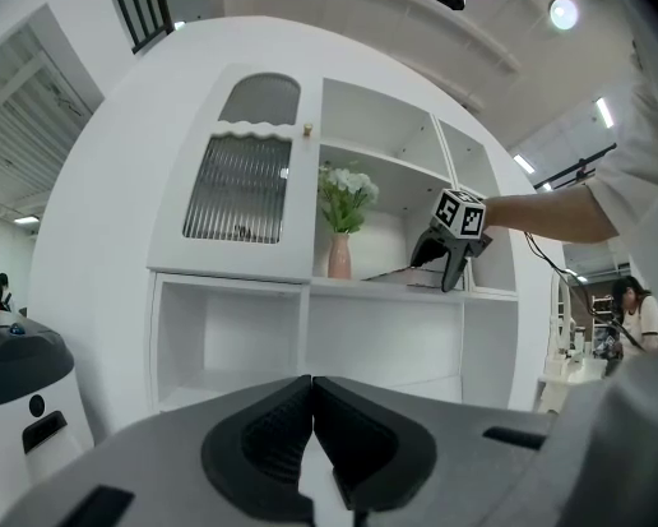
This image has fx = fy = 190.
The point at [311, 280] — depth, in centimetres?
32.6 centimetres
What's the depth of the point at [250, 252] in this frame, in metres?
0.306 metres
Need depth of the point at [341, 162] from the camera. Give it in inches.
18.0 inches
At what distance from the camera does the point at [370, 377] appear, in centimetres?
55.3 centimetres
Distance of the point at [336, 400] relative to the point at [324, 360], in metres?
0.505 metres
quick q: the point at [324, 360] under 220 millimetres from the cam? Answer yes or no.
no
